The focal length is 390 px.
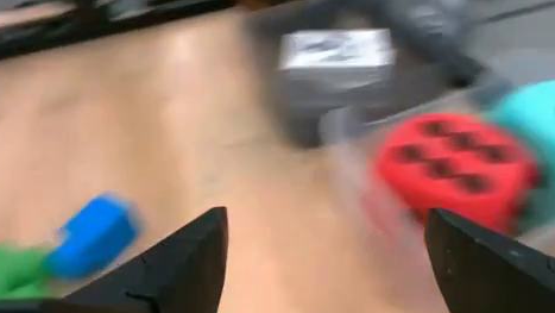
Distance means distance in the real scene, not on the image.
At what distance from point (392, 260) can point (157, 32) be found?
0.455m

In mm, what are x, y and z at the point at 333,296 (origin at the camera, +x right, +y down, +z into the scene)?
(36, 91, 249)

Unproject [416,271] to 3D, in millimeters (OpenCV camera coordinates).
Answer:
(85, 70, 232)

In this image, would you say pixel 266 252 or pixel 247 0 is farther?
pixel 247 0

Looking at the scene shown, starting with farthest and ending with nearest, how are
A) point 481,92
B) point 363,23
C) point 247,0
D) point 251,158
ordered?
point 247,0, point 363,23, point 251,158, point 481,92

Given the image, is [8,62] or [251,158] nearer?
[251,158]

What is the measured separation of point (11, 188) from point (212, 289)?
34.2 centimetres

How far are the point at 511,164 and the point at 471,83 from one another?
0.157m

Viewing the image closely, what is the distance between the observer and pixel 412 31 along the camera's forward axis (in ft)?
1.324

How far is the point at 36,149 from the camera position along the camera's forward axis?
38.9 centimetres

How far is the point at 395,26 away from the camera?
41.5 centimetres

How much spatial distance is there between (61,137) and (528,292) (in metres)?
0.426

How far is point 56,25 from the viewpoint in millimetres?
541

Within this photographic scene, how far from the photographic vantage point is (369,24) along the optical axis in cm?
40.5

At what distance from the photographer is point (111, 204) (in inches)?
11.30

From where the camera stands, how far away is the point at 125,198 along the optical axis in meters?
0.330

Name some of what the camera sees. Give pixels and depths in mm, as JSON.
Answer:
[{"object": "bricks", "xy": [88, 237], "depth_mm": 266}]

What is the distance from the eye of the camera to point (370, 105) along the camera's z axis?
337mm
